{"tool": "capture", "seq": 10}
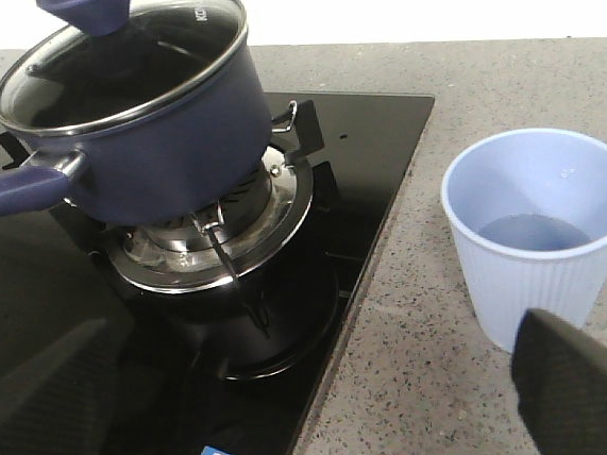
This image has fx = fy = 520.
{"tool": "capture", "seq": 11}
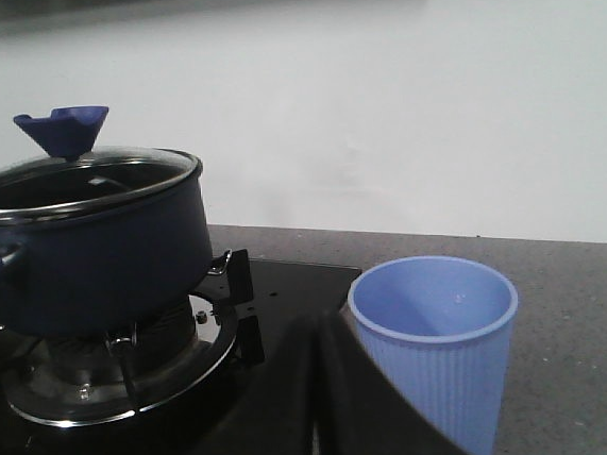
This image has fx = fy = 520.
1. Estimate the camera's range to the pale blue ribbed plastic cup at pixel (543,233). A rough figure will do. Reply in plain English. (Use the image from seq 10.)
Estimated at 11 inches.
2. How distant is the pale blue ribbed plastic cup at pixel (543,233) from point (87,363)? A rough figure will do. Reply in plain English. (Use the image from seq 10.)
The distance is about 10 inches.
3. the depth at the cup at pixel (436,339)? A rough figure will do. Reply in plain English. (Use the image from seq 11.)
About 9 inches.
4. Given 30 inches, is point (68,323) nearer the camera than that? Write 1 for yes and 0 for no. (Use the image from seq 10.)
1
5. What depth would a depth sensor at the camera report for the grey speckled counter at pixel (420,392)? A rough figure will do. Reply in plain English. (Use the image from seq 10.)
12 inches, roughly.
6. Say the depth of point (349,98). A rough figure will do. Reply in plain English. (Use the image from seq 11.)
It's roughly 22 inches from the lens.
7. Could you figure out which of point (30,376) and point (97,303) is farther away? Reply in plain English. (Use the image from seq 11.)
Point (30,376) is farther.
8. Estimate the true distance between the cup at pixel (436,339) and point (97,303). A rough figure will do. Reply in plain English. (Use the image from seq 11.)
Straight line: 8 inches.
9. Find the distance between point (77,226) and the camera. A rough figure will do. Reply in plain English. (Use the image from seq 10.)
I'd estimate 19 inches.
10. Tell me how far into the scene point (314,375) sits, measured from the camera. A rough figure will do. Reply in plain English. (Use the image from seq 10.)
12 inches from the camera.
